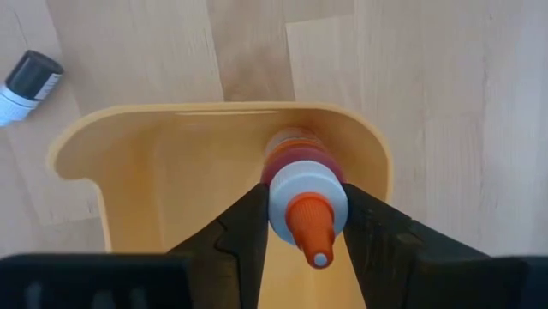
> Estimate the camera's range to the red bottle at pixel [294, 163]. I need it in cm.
9.6
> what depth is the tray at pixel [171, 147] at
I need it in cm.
18.4
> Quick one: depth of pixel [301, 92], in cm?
19.1
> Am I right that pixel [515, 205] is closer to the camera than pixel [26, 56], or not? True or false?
false
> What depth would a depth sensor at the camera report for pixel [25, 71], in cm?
15.8
